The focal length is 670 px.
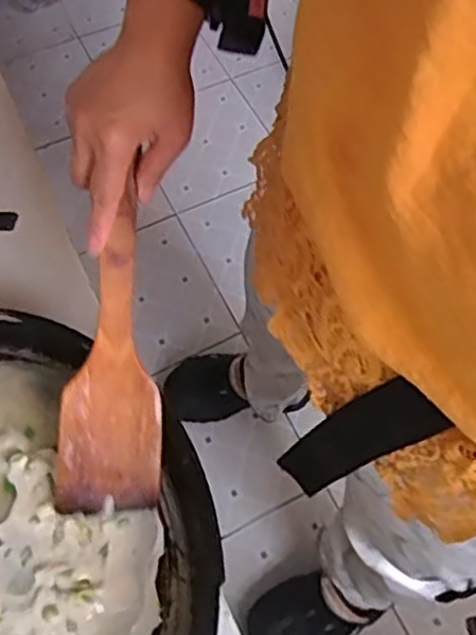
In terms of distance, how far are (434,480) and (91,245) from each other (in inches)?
9.57

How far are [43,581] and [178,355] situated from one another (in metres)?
0.860

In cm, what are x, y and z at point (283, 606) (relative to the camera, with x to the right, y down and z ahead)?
(6.1, 41.9, 116.0)

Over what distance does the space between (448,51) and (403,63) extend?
0.016 meters

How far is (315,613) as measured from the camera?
1138 millimetres

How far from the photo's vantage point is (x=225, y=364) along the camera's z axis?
125.7 centimetres

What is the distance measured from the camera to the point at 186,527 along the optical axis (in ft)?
1.545

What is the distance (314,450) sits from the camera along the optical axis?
452 mm

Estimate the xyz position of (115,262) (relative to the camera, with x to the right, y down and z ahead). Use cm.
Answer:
(-8.4, -3.9, 45.3)

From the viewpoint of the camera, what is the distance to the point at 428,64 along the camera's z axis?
8.47 inches

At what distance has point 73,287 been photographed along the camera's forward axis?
0.623m

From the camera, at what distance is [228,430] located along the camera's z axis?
4.161 ft

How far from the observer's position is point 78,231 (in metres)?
1.396

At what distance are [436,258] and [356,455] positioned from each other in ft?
0.630

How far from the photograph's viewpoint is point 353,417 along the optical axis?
0.405 metres

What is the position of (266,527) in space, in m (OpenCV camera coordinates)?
(0.040, 0.328, 1.227)

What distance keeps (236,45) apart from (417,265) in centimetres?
24.5

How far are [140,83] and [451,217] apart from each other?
0.236 metres
